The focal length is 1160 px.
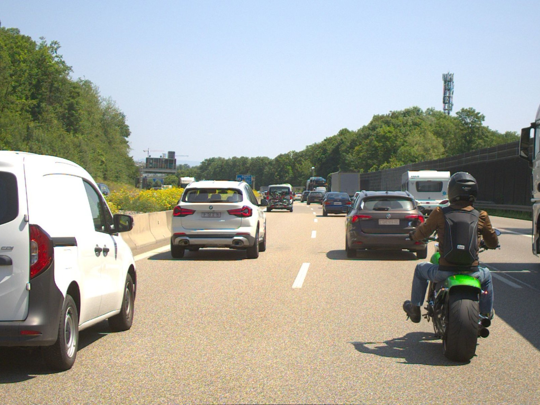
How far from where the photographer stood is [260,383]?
29.8 ft

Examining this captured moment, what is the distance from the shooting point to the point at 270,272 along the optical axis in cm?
2095

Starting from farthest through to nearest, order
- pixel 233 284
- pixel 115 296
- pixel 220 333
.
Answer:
pixel 233 284
pixel 220 333
pixel 115 296

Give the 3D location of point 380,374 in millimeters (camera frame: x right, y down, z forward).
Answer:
(923, 1426, 9637)

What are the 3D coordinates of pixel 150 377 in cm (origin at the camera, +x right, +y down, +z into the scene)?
(-96, 140, 931)

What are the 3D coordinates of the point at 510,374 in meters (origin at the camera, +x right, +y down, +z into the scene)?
(1.99, 1.42, 9.56)

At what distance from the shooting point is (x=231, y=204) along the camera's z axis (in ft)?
76.9

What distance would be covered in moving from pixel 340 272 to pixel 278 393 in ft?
40.5

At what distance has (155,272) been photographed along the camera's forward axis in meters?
20.6

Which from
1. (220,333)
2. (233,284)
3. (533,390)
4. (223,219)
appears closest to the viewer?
(533,390)

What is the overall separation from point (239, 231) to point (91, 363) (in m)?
13.4

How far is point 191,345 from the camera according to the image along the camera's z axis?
11.3 metres

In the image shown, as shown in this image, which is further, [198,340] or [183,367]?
[198,340]

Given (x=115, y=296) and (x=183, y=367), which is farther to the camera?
(x=115, y=296)

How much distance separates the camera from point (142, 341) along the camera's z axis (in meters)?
11.6

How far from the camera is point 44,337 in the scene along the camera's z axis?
8550 mm

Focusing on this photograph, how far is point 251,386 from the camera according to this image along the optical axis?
29.1 ft

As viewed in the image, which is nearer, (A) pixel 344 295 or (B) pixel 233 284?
(A) pixel 344 295

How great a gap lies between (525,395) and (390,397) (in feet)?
3.44

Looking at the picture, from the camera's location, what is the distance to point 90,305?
32.7 ft

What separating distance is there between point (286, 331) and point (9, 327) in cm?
474

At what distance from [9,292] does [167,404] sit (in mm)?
1361

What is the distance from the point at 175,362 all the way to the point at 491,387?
2781 millimetres
